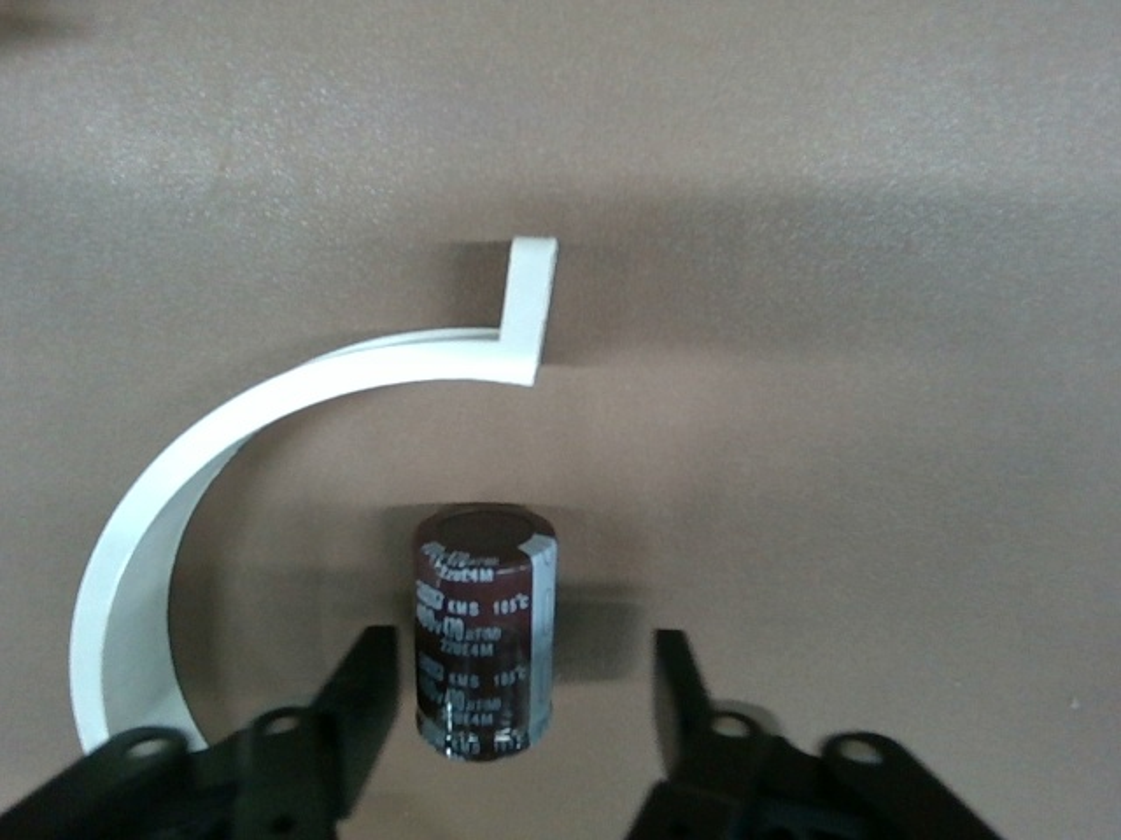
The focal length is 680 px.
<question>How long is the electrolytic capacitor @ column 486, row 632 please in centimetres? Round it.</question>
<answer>5 cm</answer>
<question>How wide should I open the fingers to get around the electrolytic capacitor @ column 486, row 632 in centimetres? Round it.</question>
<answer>3 cm</answer>
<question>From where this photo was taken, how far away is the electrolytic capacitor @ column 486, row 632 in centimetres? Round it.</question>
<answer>13 cm</answer>
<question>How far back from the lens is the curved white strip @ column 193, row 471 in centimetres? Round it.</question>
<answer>12 cm</answer>
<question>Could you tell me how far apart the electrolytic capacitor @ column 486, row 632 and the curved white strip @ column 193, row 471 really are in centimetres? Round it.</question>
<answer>6 cm</answer>
